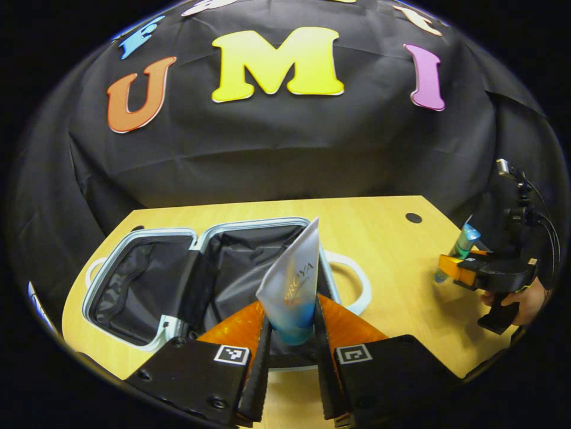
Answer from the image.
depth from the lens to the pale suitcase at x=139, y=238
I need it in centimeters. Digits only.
34.7
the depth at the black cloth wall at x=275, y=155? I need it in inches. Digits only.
19.2
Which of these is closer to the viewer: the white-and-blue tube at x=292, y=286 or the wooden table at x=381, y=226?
white-and-blue tube
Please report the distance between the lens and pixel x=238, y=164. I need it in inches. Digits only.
19.8
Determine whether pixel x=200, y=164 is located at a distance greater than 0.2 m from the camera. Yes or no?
yes
